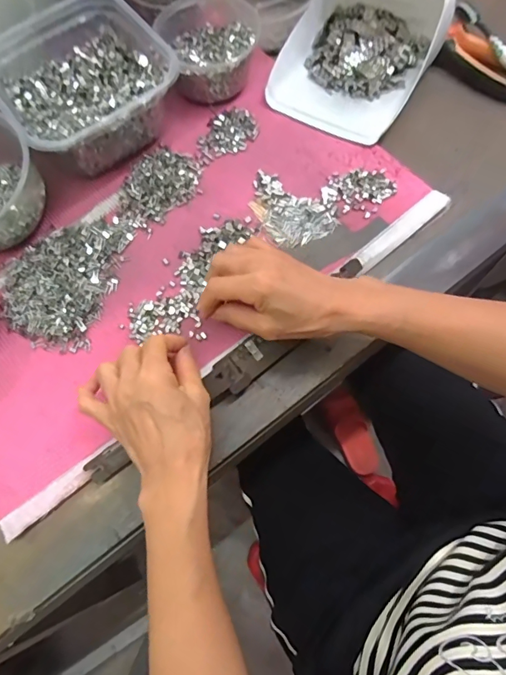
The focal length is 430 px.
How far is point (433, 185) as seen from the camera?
0.482 metres

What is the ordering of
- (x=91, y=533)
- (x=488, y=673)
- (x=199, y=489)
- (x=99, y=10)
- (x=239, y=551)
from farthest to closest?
(x=239, y=551)
(x=99, y=10)
(x=91, y=533)
(x=199, y=489)
(x=488, y=673)

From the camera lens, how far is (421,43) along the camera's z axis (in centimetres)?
53.9

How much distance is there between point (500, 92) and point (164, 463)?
55.2cm

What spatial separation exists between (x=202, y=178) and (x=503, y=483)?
496mm

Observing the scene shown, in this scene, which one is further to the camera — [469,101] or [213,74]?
[469,101]

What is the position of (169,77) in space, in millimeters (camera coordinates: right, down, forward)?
(-84, -256, 449)

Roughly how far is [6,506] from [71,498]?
0.053m

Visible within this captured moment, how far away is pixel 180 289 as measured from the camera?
429mm

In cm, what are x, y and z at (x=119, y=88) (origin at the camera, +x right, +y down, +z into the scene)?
(-15.0, -27.6, 50.1)

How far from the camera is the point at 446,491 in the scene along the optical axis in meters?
0.544

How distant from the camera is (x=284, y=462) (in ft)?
1.967

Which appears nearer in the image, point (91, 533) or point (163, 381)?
point (163, 381)

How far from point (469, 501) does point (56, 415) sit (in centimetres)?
49.0

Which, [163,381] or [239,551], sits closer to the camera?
[163,381]

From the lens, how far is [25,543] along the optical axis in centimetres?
34.8

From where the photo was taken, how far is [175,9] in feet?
1.712

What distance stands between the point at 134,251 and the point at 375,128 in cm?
29.7

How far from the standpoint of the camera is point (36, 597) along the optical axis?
33.1 cm

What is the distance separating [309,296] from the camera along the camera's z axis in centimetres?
34.5

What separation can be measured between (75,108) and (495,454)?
2.039 feet

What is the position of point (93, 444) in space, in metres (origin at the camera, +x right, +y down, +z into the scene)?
(-0.142, 0.096, 0.369)

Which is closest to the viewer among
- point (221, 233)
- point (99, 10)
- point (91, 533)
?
point (91, 533)
